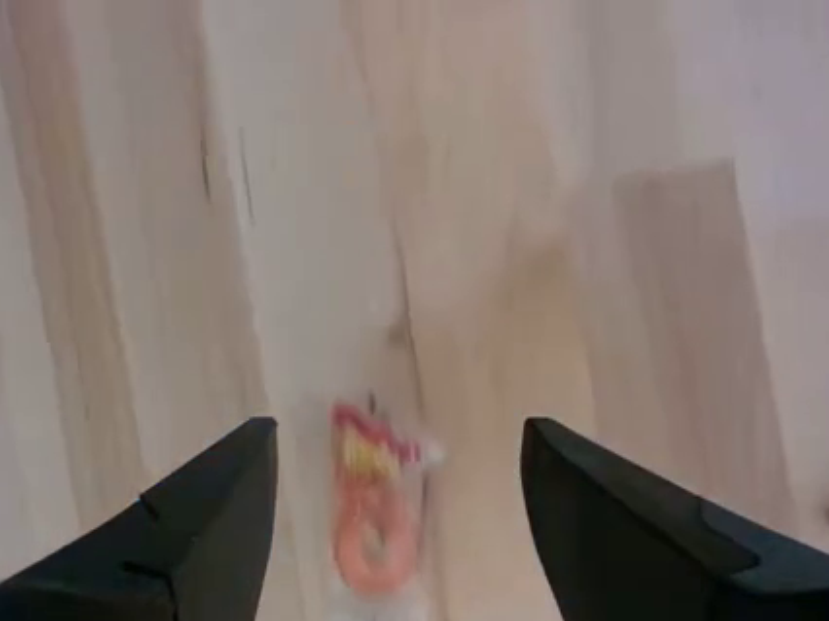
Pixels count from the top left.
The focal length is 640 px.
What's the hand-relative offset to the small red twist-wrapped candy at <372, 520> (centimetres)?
left by 0.6 / down by 4.8 / forward by 4.7

